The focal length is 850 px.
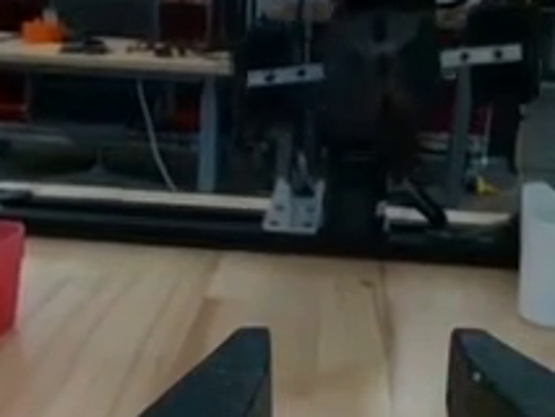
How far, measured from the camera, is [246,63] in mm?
543

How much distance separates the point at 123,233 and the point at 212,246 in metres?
0.084

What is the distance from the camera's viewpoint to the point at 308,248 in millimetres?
767

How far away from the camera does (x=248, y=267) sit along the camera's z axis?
0.733 m

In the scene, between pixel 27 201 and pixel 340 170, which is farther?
pixel 27 201

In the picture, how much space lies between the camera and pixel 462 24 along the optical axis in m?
0.536

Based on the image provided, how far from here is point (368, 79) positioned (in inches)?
18.79

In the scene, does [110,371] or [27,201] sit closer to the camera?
[110,371]

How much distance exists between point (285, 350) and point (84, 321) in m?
0.149

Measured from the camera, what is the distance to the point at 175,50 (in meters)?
3.068

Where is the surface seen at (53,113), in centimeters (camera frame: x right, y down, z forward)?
(-92.9, -39.3, 353.2)

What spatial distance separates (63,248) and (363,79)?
0.382 m

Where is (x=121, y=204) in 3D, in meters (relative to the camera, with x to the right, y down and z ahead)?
(-0.155, -0.004, 0.841)

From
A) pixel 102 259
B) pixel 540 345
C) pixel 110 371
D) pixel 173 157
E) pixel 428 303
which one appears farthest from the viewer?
pixel 173 157

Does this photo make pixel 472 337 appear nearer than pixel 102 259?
Yes

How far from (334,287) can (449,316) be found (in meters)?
0.099

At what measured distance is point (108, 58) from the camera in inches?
109.97

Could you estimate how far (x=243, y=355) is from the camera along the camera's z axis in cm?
9.6

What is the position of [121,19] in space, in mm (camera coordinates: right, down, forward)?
(-600, -724, 3271)

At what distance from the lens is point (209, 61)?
2.794 m

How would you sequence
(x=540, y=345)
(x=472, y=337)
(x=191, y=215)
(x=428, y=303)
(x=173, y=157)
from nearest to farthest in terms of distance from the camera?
1. (x=472, y=337)
2. (x=540, y=345)
3. (x=428, y=303)
4. (x=191, y=215)
5. (x=173, y=157)

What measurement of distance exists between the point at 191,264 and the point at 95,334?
158 mm

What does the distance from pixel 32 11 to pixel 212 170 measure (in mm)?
1212
